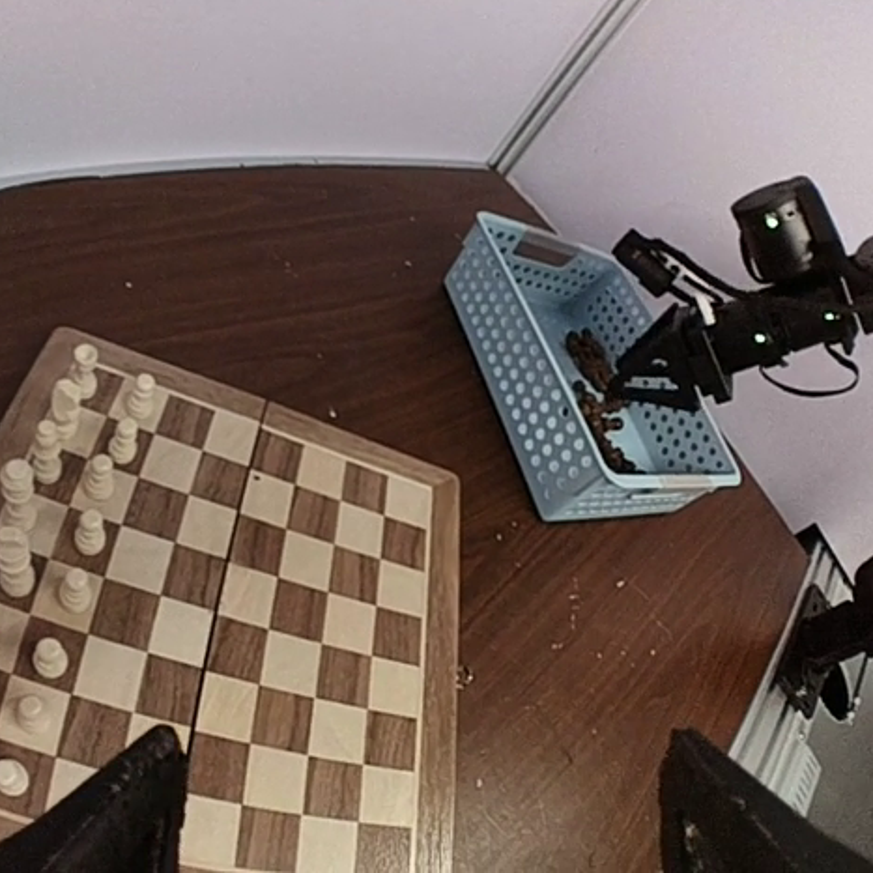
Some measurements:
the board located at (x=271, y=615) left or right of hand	left
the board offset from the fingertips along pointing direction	18 centimeters
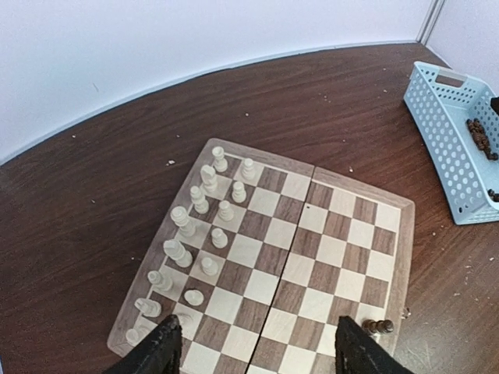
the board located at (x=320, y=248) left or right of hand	right
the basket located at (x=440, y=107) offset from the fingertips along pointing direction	28 centimeters
